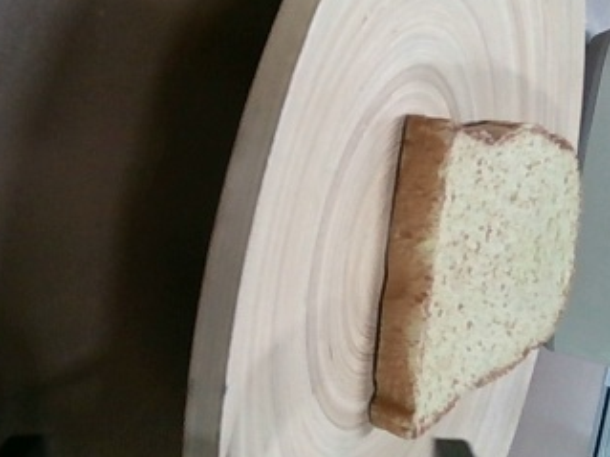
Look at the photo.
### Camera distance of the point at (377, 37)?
210 millimetres

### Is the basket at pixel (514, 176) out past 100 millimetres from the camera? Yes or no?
I'd need a view that shows the basket, and this one doesn't.

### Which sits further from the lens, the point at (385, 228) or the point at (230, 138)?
The point at (385, 228)

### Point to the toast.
(475, 266)

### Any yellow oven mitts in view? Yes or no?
No

